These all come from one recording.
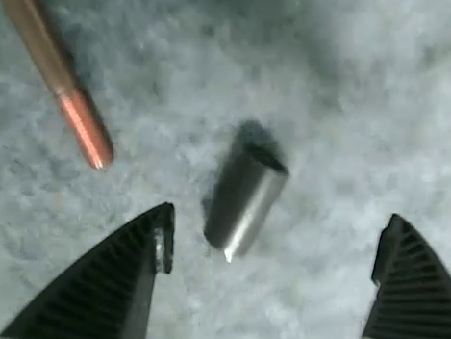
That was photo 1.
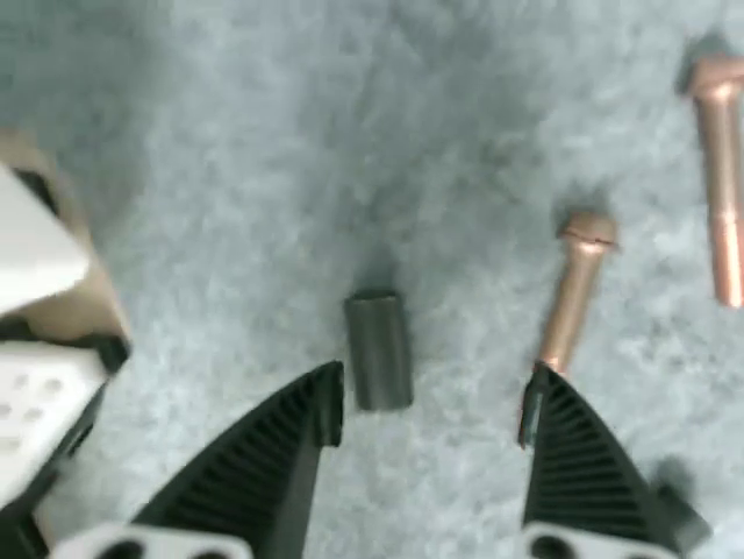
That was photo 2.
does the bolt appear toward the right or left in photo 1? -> left
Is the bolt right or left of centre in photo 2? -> right
